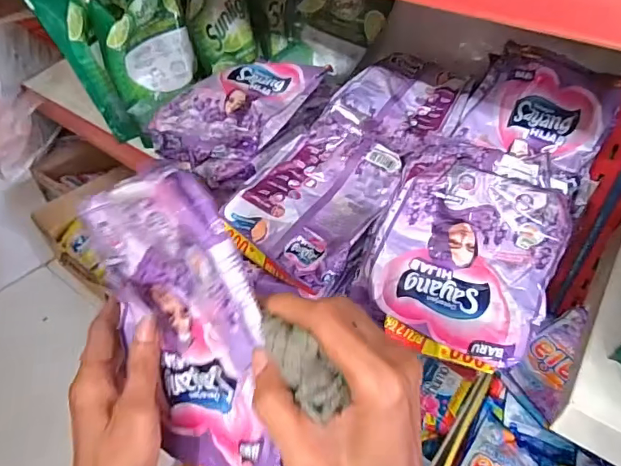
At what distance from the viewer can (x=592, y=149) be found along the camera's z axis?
17.38 inches

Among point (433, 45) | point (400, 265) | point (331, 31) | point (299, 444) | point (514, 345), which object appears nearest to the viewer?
point (299, 444)

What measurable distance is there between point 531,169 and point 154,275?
33.1 centimetres

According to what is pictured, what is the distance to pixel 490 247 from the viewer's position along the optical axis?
0.389 meters

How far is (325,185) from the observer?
18.50 inches

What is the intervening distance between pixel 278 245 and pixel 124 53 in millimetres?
321

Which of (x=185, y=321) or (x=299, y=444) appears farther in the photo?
(x=185, y=321)

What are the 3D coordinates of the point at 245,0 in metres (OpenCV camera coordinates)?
(-0.089, -0.324, 0.653)

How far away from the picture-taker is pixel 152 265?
10.55 inches

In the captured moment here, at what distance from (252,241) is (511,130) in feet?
1.003

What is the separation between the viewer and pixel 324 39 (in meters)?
0.601

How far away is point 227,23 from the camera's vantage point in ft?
2.130

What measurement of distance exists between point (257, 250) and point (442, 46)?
437 mm

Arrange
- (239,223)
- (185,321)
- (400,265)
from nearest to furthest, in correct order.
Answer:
(185,321) < (400,265) < (239,223)

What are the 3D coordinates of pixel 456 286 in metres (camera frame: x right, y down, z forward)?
(0.122, 0.045, 0.377)

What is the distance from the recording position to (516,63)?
0.491 meters

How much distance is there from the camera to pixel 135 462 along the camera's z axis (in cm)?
25.8

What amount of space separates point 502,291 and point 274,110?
0.321 meters

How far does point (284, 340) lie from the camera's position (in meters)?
0.210

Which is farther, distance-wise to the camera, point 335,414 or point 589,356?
point 589,356

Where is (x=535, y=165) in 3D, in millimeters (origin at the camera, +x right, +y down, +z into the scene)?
(205, -62, 405)

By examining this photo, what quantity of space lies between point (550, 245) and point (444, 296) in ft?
0.321

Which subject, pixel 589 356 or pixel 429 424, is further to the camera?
pixel 429 424
